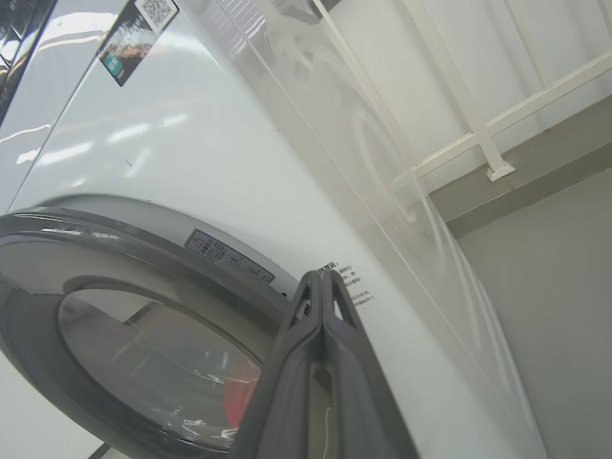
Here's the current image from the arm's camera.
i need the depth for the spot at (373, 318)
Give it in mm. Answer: Looks like 220 mm.
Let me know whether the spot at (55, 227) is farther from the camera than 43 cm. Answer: Nope
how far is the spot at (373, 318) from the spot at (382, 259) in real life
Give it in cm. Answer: ~4.4 cm
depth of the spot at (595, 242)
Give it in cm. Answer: Estimated at 65.0 cm.
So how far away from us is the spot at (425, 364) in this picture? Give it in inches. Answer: Approximately 8.8 in.
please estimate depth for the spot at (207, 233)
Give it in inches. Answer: Roughly 8.7 in from the viewpoint.
